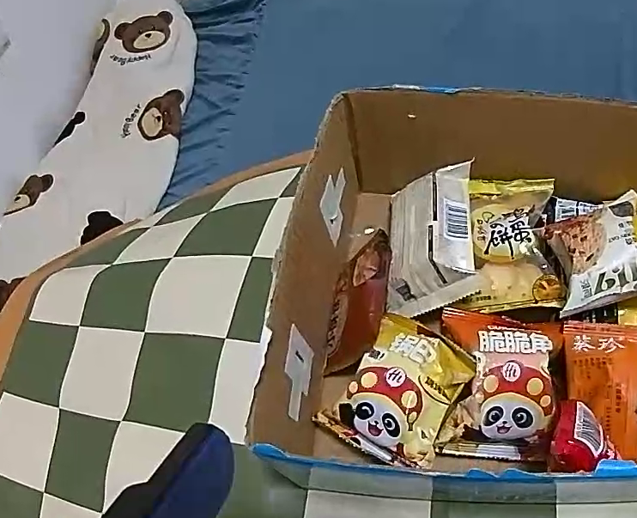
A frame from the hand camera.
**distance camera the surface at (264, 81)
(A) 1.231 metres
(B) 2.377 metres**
(A) 1.231 metres

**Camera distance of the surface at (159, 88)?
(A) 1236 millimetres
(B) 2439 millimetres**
(A) 1236 millimetres

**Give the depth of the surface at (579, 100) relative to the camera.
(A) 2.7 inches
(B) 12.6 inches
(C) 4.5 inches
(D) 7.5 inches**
(B) 12.6 inches

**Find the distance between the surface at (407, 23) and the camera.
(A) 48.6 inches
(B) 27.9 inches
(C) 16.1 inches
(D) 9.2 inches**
(A) 48.6 inches

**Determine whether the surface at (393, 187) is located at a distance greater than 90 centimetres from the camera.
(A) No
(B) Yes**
(A) No

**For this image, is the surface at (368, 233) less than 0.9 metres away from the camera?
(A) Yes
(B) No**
(A) Yes

